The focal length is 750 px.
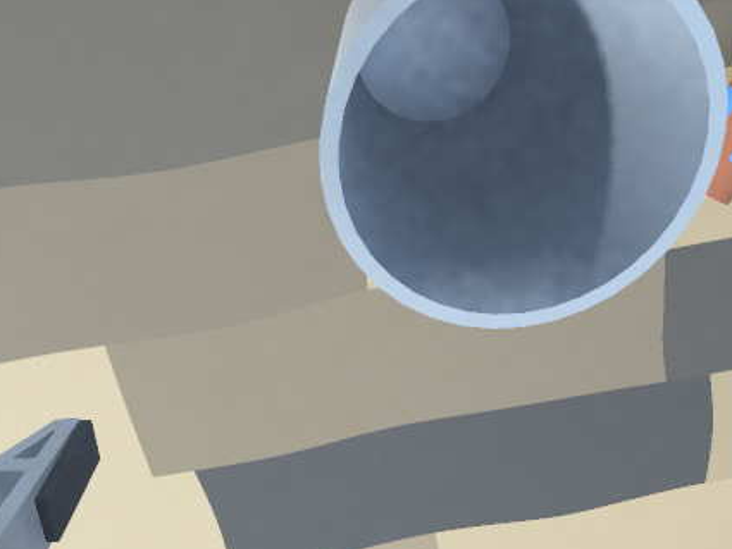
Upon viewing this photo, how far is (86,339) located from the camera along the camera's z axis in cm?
23.1

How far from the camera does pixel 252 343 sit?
0.24m

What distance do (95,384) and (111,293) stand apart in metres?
0.03

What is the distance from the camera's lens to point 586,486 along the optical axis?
0.929 feet

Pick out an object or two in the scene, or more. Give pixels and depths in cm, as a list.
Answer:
- cup (519,129): 18.2 cm

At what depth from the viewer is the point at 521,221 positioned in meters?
0.16

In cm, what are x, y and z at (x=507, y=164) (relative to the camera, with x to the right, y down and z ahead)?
(3.3, -2.6, 17.7)

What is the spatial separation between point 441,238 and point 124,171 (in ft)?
0.33

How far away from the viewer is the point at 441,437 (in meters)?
0.26

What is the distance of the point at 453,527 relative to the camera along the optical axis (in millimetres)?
286

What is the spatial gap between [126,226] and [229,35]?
0.06 metres

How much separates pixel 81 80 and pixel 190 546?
17.2cm

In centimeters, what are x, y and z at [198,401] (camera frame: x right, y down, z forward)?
(-5.5, 4.2, 24.7)

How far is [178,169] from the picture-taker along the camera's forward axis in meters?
0.21

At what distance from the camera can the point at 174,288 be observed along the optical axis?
0.23 m
